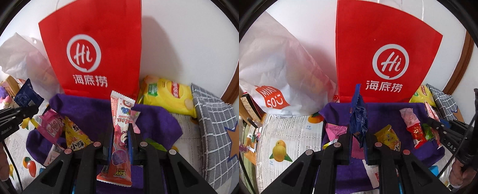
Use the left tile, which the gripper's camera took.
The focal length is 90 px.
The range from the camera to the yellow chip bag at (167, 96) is 23 centimeters.
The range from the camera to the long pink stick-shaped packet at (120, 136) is 10 centimeters.
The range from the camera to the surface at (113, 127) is 11 centimeters.
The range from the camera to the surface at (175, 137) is 17 centimeters.
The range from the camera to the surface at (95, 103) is 25 centimeters.
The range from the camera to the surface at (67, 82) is 24 centimeters.
